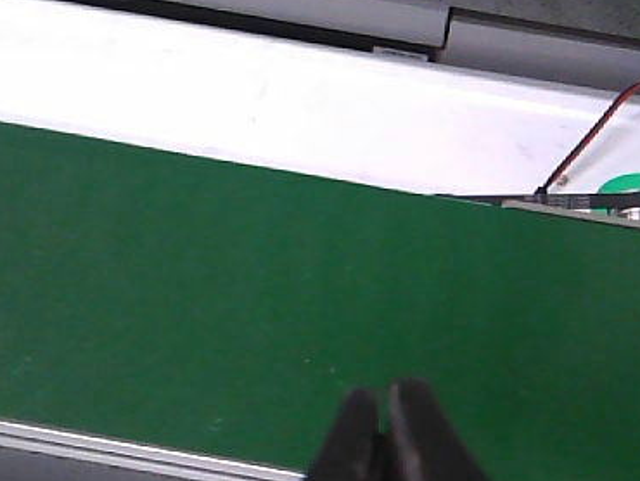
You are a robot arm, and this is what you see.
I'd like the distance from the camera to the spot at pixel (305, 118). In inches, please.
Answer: It's about 20.9 inches away.
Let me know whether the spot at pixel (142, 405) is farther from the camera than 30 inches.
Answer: no
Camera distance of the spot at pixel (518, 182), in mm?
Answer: It's 506 millimetres away.
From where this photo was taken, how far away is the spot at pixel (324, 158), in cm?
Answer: Its depth is about 51.1 centimetres.
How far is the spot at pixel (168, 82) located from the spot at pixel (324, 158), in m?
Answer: It comes to 0.115 metres.
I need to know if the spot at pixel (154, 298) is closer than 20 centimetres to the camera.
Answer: no
